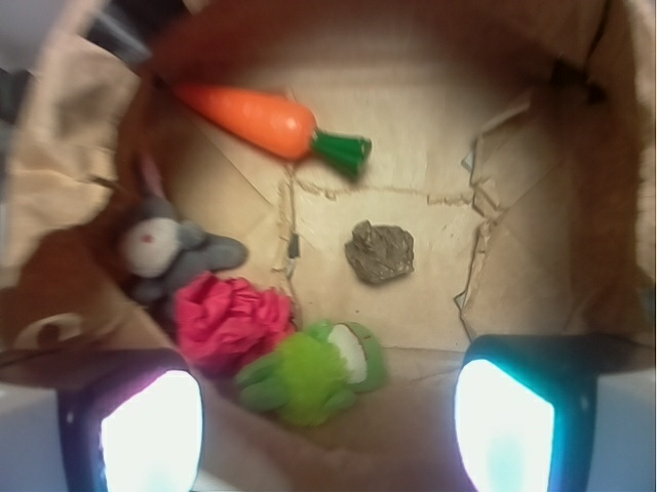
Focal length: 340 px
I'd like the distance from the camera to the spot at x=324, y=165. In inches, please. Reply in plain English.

Maybe 7.9 inches.

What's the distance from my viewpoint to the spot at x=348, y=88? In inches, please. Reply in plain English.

It's roughly 7.8 inches from the lens.

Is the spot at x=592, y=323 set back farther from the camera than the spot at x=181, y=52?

No

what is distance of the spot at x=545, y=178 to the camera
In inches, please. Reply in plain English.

7.2 inches, roughly.

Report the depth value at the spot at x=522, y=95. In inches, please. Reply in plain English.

It's 6.9 inches away.

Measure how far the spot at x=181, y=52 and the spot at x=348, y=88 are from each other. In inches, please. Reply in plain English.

Straight line: 4.0 inches.

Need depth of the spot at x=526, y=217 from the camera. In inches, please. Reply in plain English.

7.3 inches from the camera.

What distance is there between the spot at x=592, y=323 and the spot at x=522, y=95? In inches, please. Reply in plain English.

Close to 5.0 inches.

